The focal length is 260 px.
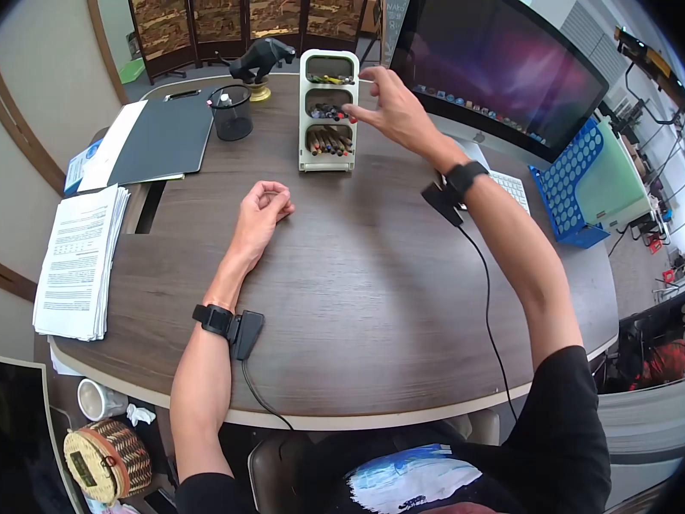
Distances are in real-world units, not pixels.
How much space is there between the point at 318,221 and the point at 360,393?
29.3 cm

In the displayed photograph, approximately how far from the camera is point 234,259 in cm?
32.8

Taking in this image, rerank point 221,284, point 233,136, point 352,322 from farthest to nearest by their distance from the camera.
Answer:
point 233,136, point 352,322, point 221,284

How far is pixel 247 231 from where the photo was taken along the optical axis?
1.124ft

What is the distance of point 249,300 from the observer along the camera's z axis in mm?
366

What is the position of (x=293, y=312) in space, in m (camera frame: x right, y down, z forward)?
(-0.071, 0.080, 0.371)

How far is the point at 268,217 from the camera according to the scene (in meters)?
0.358

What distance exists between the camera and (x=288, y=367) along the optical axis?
0.343 meters

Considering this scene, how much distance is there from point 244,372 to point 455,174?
0.384 metres

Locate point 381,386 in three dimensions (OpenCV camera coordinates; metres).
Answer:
(0.062, 0.199, 0.368)

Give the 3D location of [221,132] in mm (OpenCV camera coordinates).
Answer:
(-264, -279, 492)

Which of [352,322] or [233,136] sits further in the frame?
[233,136]

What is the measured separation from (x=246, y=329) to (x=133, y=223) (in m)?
0.364

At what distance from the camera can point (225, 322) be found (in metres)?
0.310

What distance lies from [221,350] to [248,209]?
0.200 m

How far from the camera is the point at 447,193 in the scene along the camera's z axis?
0.350 meters

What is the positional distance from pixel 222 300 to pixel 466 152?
672mm

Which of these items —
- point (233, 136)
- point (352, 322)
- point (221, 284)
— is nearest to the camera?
point (221, 284)

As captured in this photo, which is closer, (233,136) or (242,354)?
(242,354)

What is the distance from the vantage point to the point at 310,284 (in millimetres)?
395

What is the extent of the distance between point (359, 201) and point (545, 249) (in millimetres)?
354

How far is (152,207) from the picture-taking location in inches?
18.29
